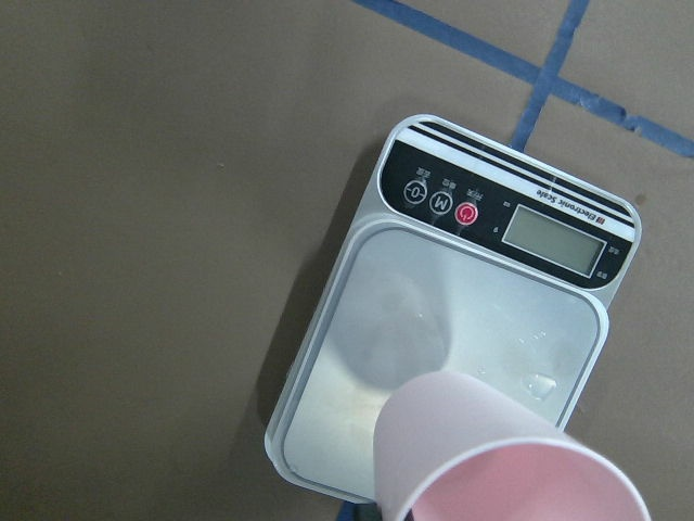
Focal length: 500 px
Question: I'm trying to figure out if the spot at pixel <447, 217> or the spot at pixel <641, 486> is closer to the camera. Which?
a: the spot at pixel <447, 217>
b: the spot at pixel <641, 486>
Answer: a

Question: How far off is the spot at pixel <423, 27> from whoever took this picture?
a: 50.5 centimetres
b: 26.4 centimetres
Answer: b

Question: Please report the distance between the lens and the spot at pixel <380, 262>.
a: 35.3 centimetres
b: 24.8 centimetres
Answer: b

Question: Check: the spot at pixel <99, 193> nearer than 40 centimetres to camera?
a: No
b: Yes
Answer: b

